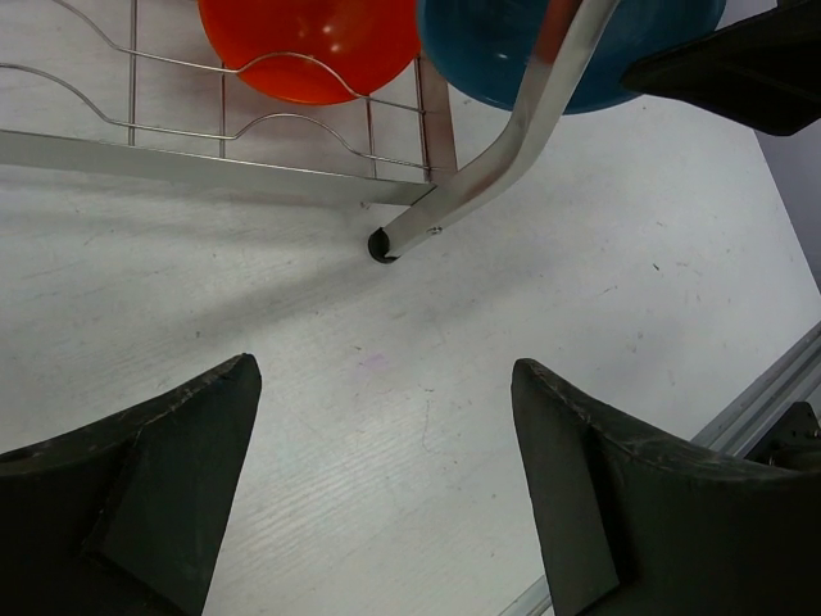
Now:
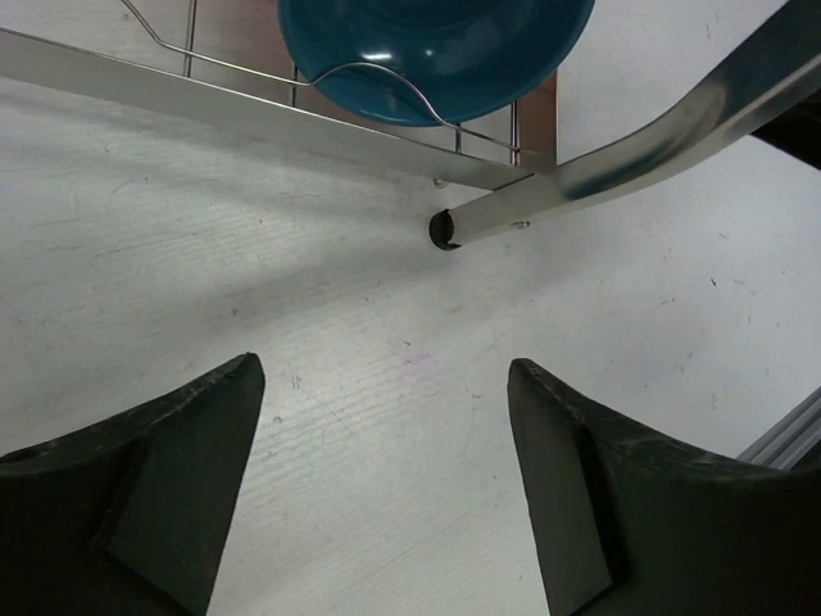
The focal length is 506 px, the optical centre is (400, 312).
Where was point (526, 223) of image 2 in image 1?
[438, 229]
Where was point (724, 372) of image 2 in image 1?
[678, 349]
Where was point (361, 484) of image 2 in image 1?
[327, 476]
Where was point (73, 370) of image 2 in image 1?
[62, 394]
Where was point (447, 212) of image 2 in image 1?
[381, 230]
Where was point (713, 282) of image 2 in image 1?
[656, 267]
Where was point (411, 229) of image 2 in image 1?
[350, 248]
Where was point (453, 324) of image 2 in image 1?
[399, 327]
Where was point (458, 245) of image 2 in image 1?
[395, 257]
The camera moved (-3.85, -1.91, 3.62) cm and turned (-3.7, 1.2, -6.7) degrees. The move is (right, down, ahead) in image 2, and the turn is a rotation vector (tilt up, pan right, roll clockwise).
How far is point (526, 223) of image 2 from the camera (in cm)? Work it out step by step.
Same point in image 1: (438, 229)
Lens distortion: small
Corrected for the turn = (438, 229) rotated by (3.7, -1.2, 6.7) degrees = (439, 200)
Disparity in x = 439 - 526 = -87 px
Pixels from centre = 439 - 400 = 39 px
Depth = (focal length × move right - pixels from centre × move ahead) / disparity = (506 × (-3.85) - 39 × 3.62) / (-87) = (-1948.1 - 141.18) / (-87) = -2089.28 / (-87) = 24.0 cm
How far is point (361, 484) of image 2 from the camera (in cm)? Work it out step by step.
Same point in image 1: (327, 476)
Lens distortion: small
Corrected for the turn = (327, 476) rotated by (3.7, -1.2, 6.7) degrees = (301, 431)
Disparity in x = 301 - 361 = -60 px
Pixels from centre = 301 - 400 = -99 px
Depth = (focal length × move right - pixels from centre × move ahead) / disparity = (506 × (-3.85) - (-99) × 3.62) / (-60) = (-1948.1 - (-358.38)) / (-60) = -1589.72 / (-60) = 26.5 cm
